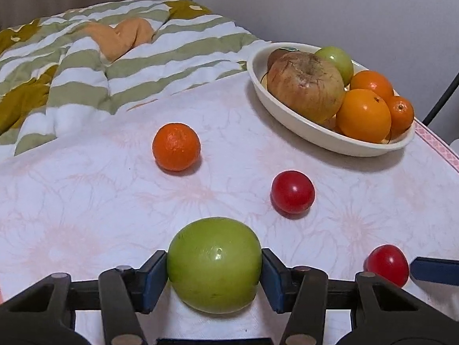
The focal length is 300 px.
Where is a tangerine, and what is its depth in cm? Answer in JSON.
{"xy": [177, 146], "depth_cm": 20.9}
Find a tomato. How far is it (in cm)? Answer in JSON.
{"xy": [292, 191], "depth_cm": 20.1}
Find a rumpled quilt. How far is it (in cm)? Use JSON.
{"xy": [48, 72], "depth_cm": 58.6}
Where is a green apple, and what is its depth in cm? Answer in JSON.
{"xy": [214, 265], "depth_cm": 13.0}
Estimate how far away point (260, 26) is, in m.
0.98
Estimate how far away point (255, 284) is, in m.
0.14
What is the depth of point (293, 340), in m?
0.06
